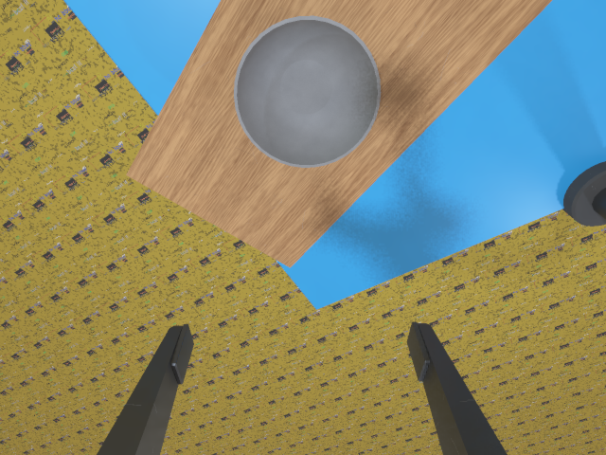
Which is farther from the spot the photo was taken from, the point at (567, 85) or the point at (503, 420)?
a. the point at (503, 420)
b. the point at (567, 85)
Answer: a
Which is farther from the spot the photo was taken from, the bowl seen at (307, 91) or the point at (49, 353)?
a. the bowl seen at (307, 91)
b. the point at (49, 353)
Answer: b
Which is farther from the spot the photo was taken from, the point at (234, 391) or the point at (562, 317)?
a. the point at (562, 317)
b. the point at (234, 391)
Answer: b
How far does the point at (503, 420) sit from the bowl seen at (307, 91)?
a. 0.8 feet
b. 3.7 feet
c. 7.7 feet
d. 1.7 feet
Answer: c
